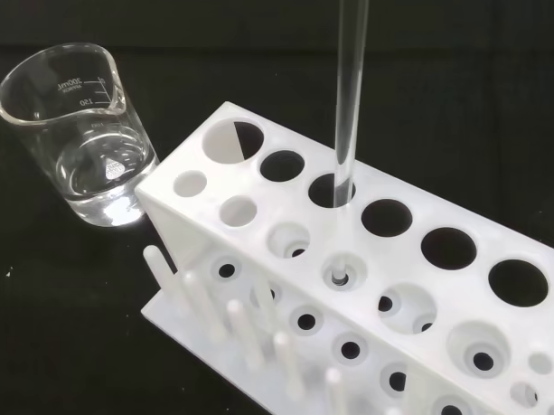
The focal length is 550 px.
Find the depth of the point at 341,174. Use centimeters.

25.2 cm

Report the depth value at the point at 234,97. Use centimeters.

42.6 cm

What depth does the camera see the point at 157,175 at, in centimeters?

26.8 cm

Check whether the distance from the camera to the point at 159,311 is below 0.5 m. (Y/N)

Y

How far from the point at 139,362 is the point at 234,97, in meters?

0.213 m

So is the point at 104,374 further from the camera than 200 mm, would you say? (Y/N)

Y

